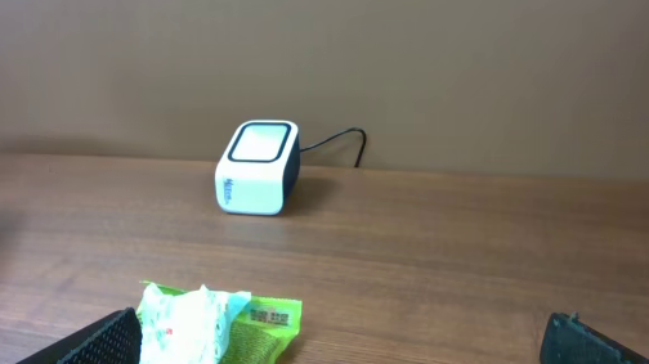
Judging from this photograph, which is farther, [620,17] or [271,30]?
[271,30]

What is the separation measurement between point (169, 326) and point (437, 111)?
0.438 meters

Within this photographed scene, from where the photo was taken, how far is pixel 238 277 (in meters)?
0.418

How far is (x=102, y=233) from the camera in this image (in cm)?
51.4

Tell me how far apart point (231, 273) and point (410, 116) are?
1.086 ft

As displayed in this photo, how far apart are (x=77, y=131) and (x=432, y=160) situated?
0.623 m

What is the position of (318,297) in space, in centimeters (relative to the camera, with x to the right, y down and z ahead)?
(-0.5, 10.6, 38.4)

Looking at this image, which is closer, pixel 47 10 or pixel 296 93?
pixel 296 93

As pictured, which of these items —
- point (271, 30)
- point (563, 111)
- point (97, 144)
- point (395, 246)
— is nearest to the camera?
point (395, 246)

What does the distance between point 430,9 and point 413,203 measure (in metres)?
0.249

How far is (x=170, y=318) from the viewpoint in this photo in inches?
11.71

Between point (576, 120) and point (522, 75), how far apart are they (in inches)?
3.76

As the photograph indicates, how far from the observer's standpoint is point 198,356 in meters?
0.268

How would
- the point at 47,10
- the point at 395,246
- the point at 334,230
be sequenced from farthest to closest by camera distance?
the point at 47,10 > the point at 334,230 > the point at 395,246

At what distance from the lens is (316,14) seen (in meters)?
0.565

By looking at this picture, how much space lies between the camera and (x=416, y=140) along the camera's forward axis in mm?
606

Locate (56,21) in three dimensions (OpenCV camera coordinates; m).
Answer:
(-0.426, -0.256, 0.674)

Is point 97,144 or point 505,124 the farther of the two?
point 97,144

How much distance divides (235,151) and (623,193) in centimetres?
50.1

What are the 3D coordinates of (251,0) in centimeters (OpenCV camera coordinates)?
(-10.0, -25.2, 57.9)

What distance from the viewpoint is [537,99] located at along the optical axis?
538mm

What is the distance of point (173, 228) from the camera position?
0.515m

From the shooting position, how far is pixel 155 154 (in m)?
0.742
